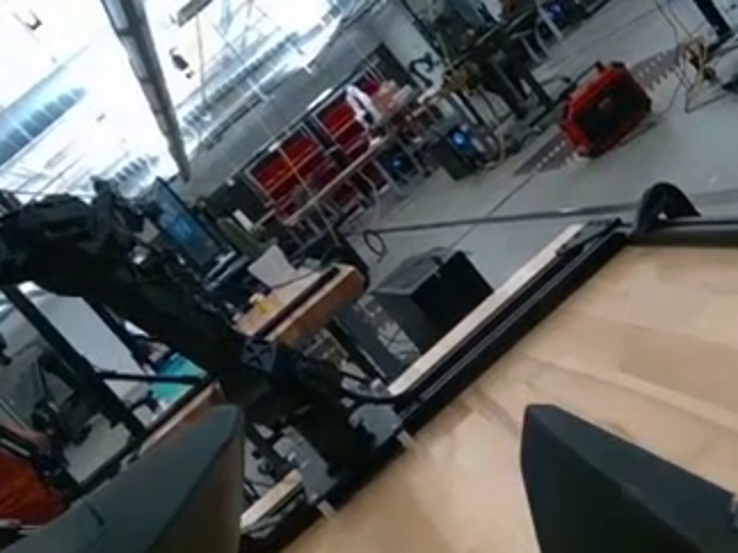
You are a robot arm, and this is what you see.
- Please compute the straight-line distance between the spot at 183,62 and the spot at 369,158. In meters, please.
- about 1.48 metres
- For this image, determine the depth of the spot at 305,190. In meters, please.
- about 5.34 metres
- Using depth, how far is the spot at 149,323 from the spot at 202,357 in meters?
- about 0.06 metres
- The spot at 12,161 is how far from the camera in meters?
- about 4.94 metres
